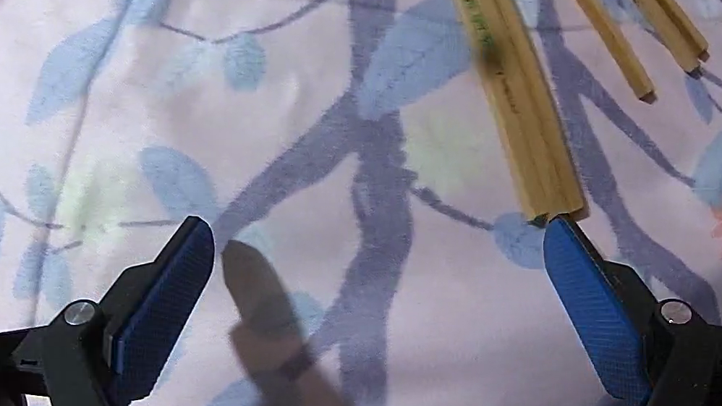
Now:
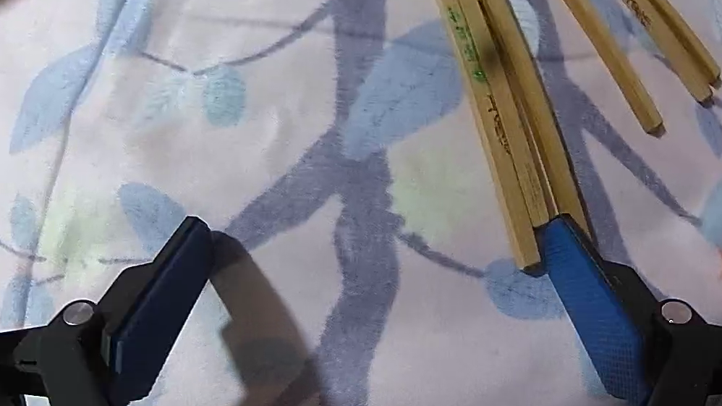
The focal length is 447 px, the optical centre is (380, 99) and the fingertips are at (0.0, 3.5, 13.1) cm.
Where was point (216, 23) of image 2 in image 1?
out of view
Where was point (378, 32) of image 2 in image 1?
[390, 4]
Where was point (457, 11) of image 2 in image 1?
out of view
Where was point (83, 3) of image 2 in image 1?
out of view
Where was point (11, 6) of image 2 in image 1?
out of view
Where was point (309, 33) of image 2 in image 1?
[325, 4]
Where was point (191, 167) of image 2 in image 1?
[212, 129]
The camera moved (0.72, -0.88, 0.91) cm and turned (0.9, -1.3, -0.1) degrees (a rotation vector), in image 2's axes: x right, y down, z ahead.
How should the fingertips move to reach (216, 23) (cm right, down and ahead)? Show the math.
Match in image 1: out of view, so can't triangulate
Estimated depth ~ 13.8 cm
Right of the camera ~ -5.4 cm
Down from the camera ~ -2.5 cm
From the fingertips = (right, down, depth) - fingertips = (-5.4, -2.5, 13.8) - (0.0, 3.5, 13.1) = (-5.4, -6.0, 0.7) cm
Between the fingers? no
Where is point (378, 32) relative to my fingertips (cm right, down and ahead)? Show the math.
Match in image 1: (390, 4)
Lens distortion: small
With the camera's turn undone = (390, 4) rotated by (-0.9, 1.3, 0.1) degrees = (400, 11)
Parallax in x = 400 - 378 = 22 px
Pixels from centre = 400 - 380 = 20 px
Depth = (focal length * move right - pixels from centre * move ahead) / parallax = (447 * 0.72 - 20 * 0.91) / 22 = (321.84 - 18.2) / 22 = 303.64 / 22 = 13.8 cm
Right of the camera = (x - centre x) * depth / focal length = (378 - 380) * 13.8 / 447 = -0.1 cm
Down from the camera = (y - centre y) * depth / focal length = (32 - 99) * 13.8 / 447 = -2.1 cm
From the fingertips = (right, down, depth) - fingertips = (-0.1, -2.1, 13.8) - (0.0, 3.5, 13.1) = (-0.1, -5.6, 0.7) cm
Between the fingers? no
